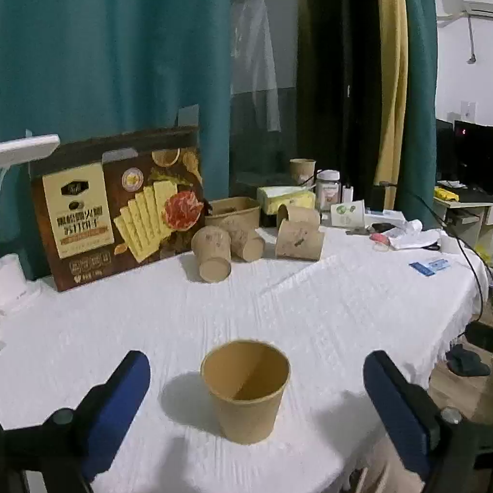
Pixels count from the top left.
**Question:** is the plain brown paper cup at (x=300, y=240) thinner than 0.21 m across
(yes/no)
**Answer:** yes

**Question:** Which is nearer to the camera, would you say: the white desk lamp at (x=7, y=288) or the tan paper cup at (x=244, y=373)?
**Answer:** the tan paper cup

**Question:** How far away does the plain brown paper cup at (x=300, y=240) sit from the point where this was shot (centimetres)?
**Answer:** 54.3 cm

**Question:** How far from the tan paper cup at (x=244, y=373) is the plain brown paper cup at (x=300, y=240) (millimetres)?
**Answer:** 331 mm

